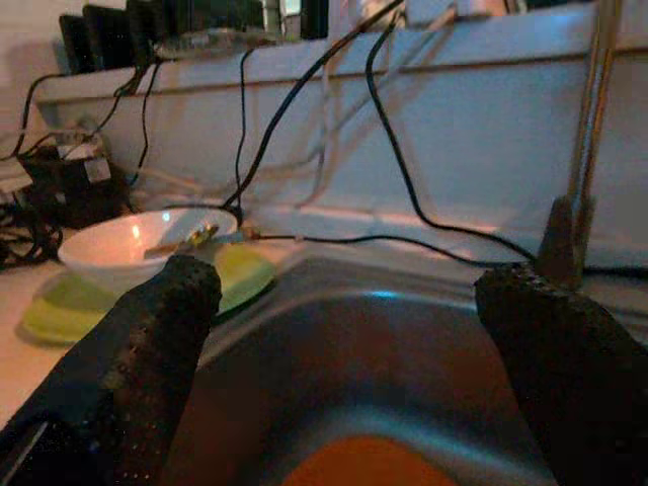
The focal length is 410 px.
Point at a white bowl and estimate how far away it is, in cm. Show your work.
Pixel: (106, 250)
Endpoints: (78, 273), (208, 208)
Span in the image = √((208 - 78)² + (273 - 208)²) = 145 px
Physical span ≈ 14.8 cm
Depth = focal length · physical span / span in the image = 410 · 14.8 / 145 = 41.8 cm
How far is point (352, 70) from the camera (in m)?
0.418
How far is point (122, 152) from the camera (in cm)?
68.9
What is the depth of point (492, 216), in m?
0.415
